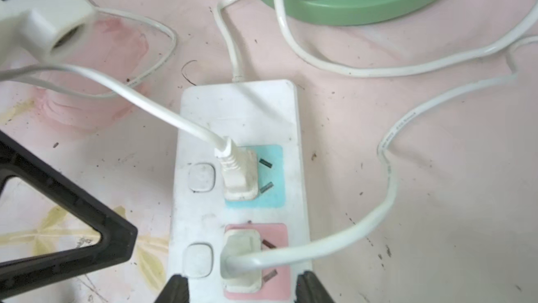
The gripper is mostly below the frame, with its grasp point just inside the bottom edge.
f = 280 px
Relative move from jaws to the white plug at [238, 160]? 0.1 centimeters to the left, 1.6 centimeters up, 5.2 centimeters forward.
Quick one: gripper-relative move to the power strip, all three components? 0.6 centimeters to the right, 1.9 centimeters up, 10.2 centimeters forward.
